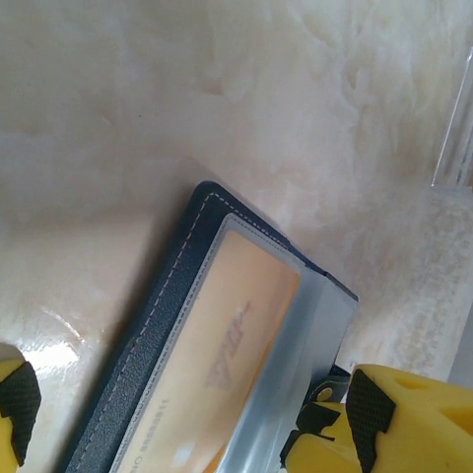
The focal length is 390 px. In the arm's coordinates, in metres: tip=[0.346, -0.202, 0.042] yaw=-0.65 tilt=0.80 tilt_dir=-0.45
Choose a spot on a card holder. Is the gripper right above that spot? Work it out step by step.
Card holder: at (215, 214)
Where the gripper would land: (134, 344)
Error right in the picture ≈ 0.028 m
Error up in the picture ≈ 0.034 m
Picture right, in the arm's axes = (cos(yaw), sin(yaw)) = (cos(-0.65), sin(-0.65)) = (0.796, -0.605)
Picture up, in the arm's axes = (-sin(yaw), cos(yaw)) = (0.605, 0.796)
Move = error right · picture right + error up · picture up = 0.028 · (0.796, -0.605) + 0.034 · (0.605, 0.796) = (0.043, 0.010) m
Target = tip + move = (0.346, -0.202) + (0.043, 0.010) = (0.389, -0.192) m
Distance to move = √(0.043² + 0.010²) = 0.044 m
Lined up (within 0.02 m)? 0.044 ≥ 0.02, so no
